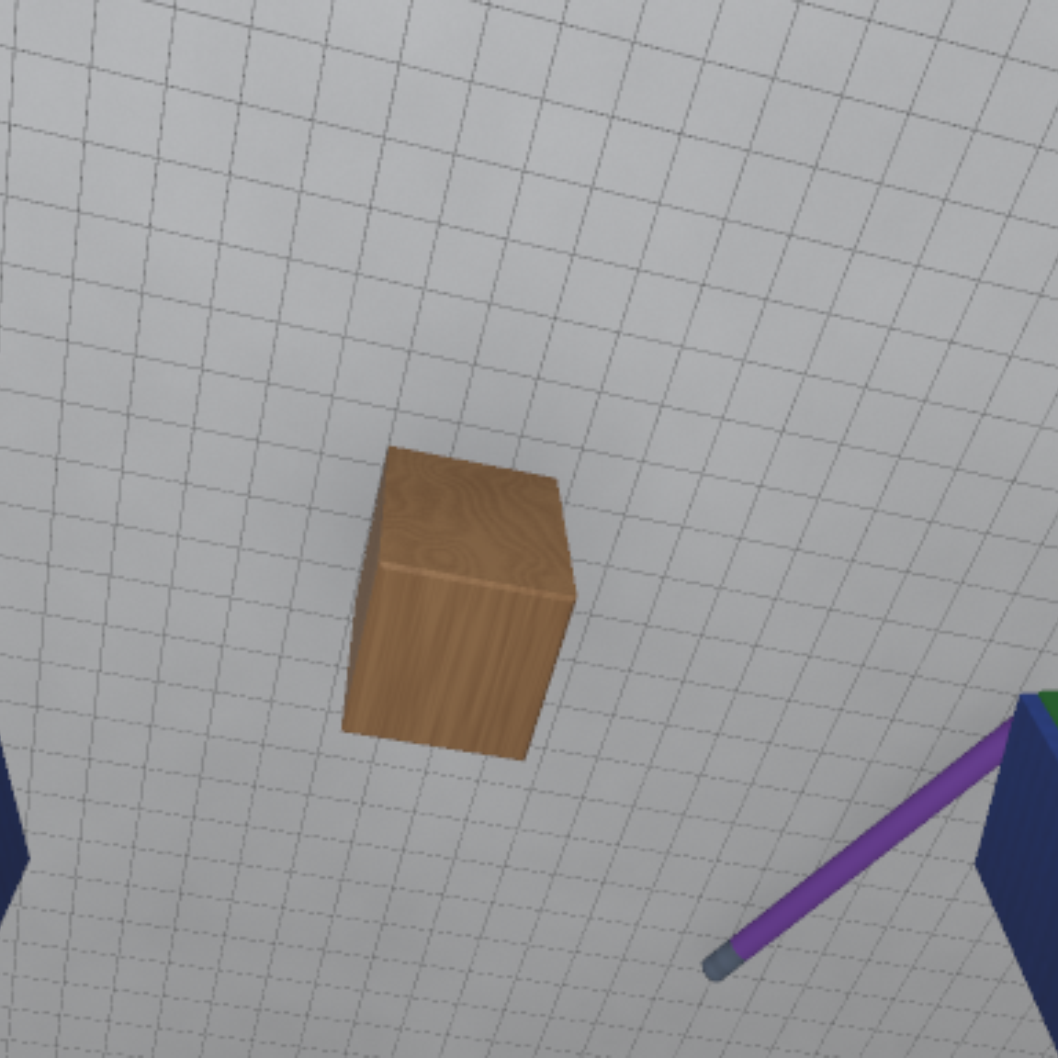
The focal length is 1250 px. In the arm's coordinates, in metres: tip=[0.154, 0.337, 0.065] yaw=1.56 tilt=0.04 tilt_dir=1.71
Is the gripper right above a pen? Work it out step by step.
Pen: pixel (861, 855)
Spot straight below the gripper: (468, 246)
Offset right in the picture: about 0.102 m
Offset up in the picture: about -0.164 m
Picture right, in the arm's axes = (cos(yaw), sin(yaw)) = (cos(1.56), sin(1.56)) = (0.011, 1.000)
Picture up, in the arm's axes = (-sin(yaw), cos(yaw)) = (-1.000, 0.011)
Move = offset right * picture right + offset up * picture up = 0.102 * (0.011, 1.000) + (-0.164) * (-1.000, 0.011) = (0.165, 0.100) m
Goal = tip + move = (0.154, 0.337) + (0.165, 0.100) = (0.319, 0.437) m
Length of the move = sqrt(0.165^2 + 0.100^2) = 0.193 m
Lined up (within 0.02 m)? 0.193 >= 0.02, so no
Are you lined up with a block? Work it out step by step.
Block: pixel (458, 607)
Spot straight below the gripper: (468, 246)
Offset right in the picture: about -0.003 m
Offset up in the picture: about -0.054 m
Picture right, in the arm's axes = (cos(yaw), sin(yaw)) = (cos(1.56), sin(1.56)) = (0.011, 1.000)
Picture up, in the arm's axes = (-sin(yaw), cos(yaw)) = (-1.000, 0.011)
Move = offset right * picture right + offset up * picture up = -0.003 * (0.011, 1.000) + (-0.054) * (-1.000, 0.011) = (0.054, -0.004) m
Goal = tip + move = (0.154, 0.337) + (0.054, -0.004) = (0.208, 0.333) m
Length of the move = sqrt(0.054^2 + (-0.004)^2) = 0.054 m
Lined up (within 0.02 m)? 0.054 >= 0.02, so no
